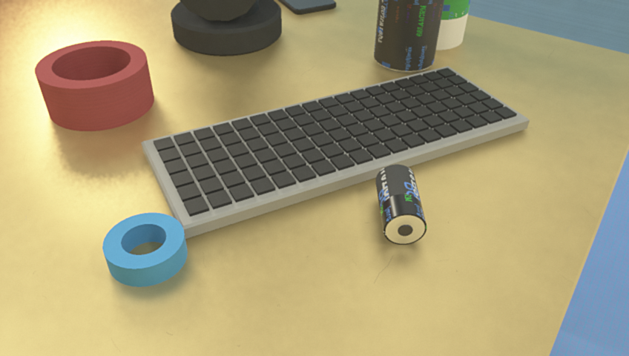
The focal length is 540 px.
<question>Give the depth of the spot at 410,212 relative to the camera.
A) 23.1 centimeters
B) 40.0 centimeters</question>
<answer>B</answer>
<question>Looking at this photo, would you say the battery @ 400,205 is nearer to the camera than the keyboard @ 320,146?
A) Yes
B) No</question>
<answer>A</answer>
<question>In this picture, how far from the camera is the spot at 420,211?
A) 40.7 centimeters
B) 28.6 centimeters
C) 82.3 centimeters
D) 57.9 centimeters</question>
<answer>A</answer>
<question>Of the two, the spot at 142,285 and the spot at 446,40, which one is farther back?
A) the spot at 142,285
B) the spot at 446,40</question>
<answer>B</answer>
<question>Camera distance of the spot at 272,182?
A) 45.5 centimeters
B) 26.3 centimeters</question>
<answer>A</answer>
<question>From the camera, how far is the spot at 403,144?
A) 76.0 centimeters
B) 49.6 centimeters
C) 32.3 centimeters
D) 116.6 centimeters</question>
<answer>B</answer>
